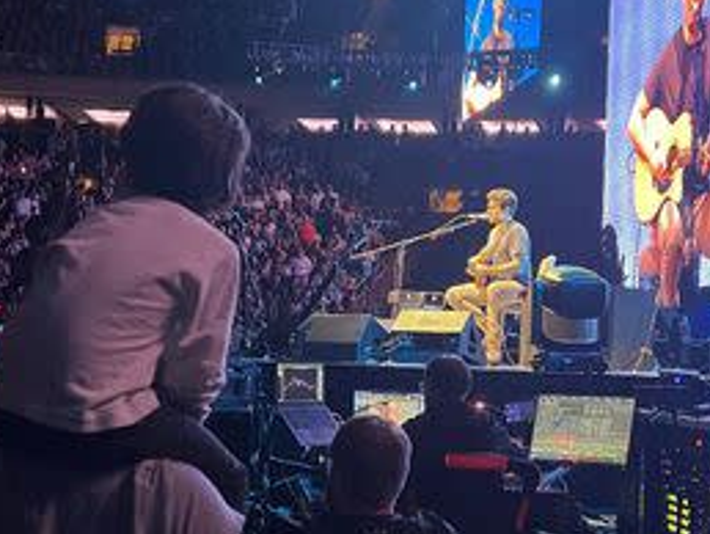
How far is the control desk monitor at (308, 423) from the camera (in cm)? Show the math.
Edges: (280, 418), (339, 418)
Actual span ≈ 23.7 cm
Apparent span = 339 − 280 = 59 px
Focal length ≈ 1140 px
Distance = focal length × actual span / apparent span = 1140 × 23.7 / 59 = 457.9 cm
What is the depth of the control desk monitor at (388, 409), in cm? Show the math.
Edges: (353, 406), (422, 409)
Actual span ≈ 33.7 cm
Apparent span = √((422 − 353)² + (409 − 406)²) = 69 px
Distance = focal length × actual span / apparent span = 1140 × 33.7 / 69 = 556.8 cm
